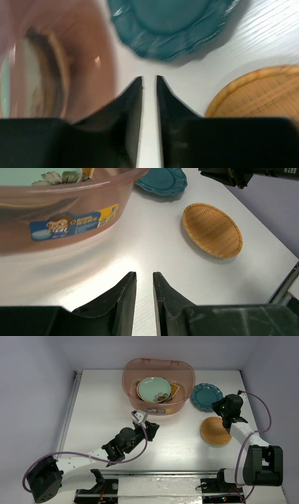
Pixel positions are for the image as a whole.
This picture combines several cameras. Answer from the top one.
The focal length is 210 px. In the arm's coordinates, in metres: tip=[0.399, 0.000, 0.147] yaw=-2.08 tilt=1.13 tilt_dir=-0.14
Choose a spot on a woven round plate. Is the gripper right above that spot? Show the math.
Woven round plate: at (276, 101)
Where the gripper would land: (217, 80)
Gap right in the image: about 0.061 m
Gap up in the image: about -0.020 m
Image right, in the arm's axes = (cos(yaw), sin(yaw)) = (cos(-2.08), sin(-2.08)) = (-0.487, -0.873)
Image up, in the arm's axes = (-sin(yaw), cos(yaw)) = (0.873, -0.487)
Move = gap right * image right + gap up * image up = 0.061 * (-0.487, -0.873) + (-0.020) * (0.873, -0.487) = (-0.047, -0.044) m
New position = tip + move = (0.399, 0.000) + (-0.047, -0.044) = (0.352, -0.044) m
Distance to move = sqrt((-0.047)^2 + (-0.044)^2) = 0.064 m
Lined up (within 0.02 m)? 0.064 >= 0.02, so no
